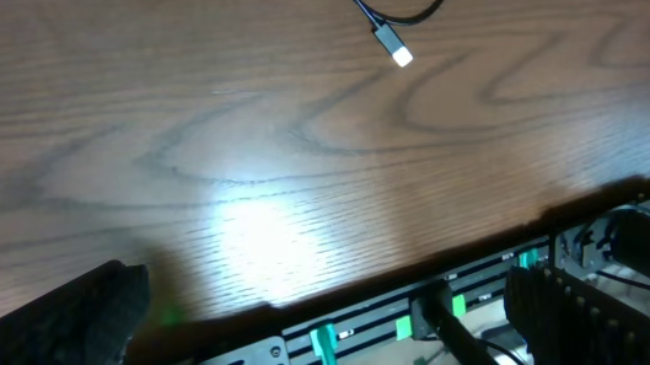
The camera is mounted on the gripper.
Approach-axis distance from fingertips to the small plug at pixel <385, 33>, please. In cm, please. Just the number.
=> 27.2
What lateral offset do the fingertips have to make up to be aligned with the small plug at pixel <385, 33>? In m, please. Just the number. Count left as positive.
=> -0.047
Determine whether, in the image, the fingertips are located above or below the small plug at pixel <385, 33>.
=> below
